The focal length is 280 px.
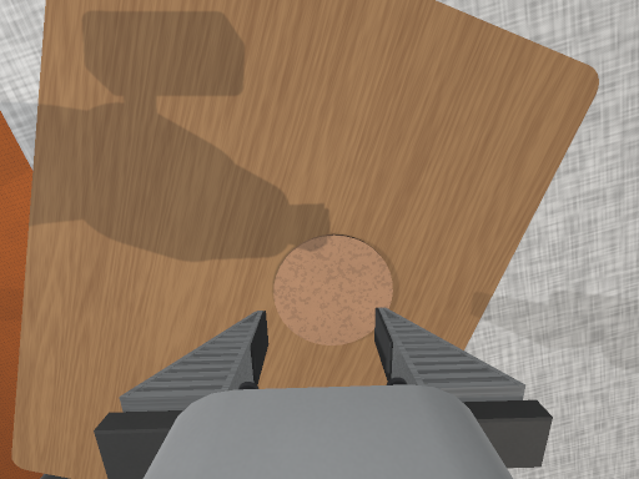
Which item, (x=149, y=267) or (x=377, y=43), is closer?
(x=377, y=43)

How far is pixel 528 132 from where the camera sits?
190 mm

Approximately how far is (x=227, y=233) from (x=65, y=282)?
12.7 centimetres

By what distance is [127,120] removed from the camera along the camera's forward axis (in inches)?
7.09

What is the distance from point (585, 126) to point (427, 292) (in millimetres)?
156

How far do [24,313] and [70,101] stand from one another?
162 mm

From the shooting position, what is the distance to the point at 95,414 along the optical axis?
236 millimetres

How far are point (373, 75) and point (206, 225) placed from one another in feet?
0.493

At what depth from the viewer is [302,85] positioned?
0.178 m

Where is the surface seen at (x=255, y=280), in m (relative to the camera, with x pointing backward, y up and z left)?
(-0.210, -0.031, 0.048)

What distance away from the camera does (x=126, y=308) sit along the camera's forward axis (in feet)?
0.699

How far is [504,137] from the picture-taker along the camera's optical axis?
190 mm

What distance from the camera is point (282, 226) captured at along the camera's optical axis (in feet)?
0.659

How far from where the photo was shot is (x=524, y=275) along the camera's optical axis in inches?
8.54

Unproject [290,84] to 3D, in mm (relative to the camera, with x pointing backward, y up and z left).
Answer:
(-178, 99, 19)

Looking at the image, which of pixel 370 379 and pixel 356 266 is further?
pixel 370 379

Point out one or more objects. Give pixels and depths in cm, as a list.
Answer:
- coaster [332, 290]: 21.0 cm

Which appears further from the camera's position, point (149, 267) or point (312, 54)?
point (149, 267)
